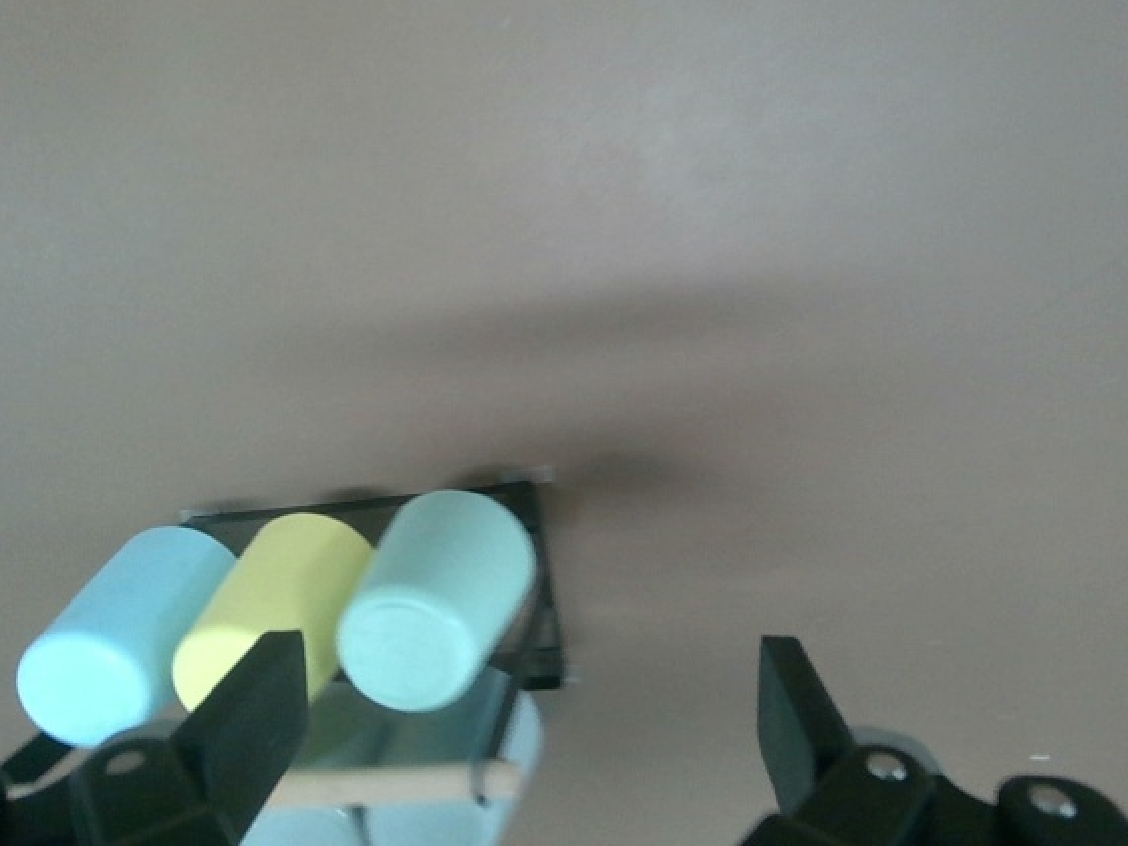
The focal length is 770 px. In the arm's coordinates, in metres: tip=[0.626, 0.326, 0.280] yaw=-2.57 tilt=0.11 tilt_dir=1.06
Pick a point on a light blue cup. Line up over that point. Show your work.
Light blue cup: pixel (94, 676)
Where the gripper would land: (616, 393)
Error right in the image ≈ -0.213 m
Error up in the image ≈ -0.093 m
Image right, in the arm's axes = (cos(yaw), sin(yaw)) = (cos(-2.57), sin(-2.57)) = (-0.841, -0.541)
Image up, in the arm's axes = (-sin(yaw), cos(yaw)) = (0.541, -0.841)
Move = error right × image right + error up × image up = -0.213 × (-0.841, -0.541) + (-0.093) × (0.541, -0.841) = (0.129, 0.193) m
Target = tip + move = (0.626, 0.326) + (0.129, 0.193) = (0.755, 0.519) m
Distance to move = √(0.129² + 0.193²) = 0.232 m
Lined up before moving (within 0.02 m)? 0.232 ≥ 0.02, so no
